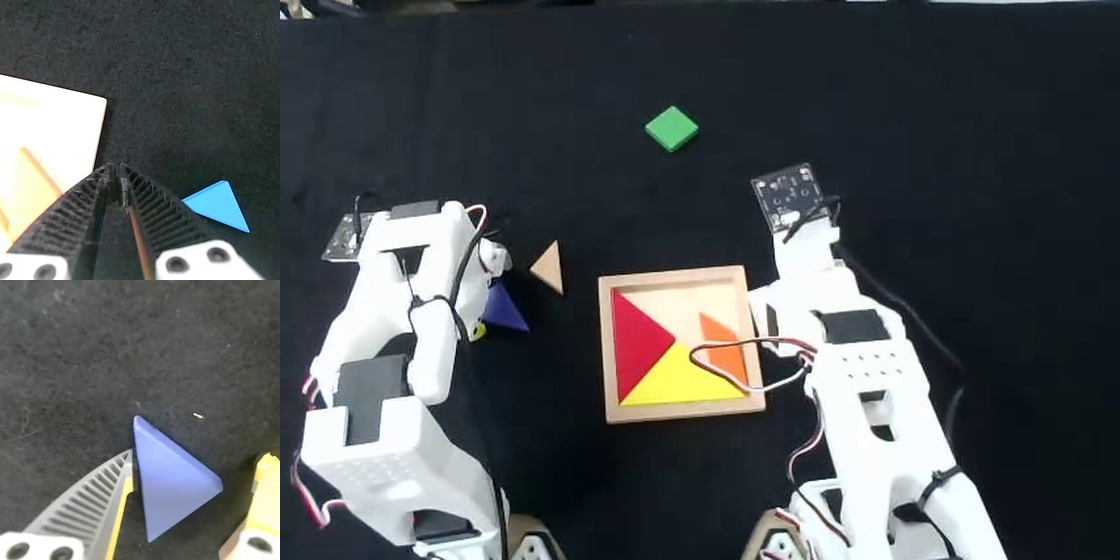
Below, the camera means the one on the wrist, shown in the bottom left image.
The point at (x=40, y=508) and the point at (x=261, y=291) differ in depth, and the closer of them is the point at (x=261, y=291).
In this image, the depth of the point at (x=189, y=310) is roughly 3.4 inches.
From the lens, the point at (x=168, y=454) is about 4.1 inches away.
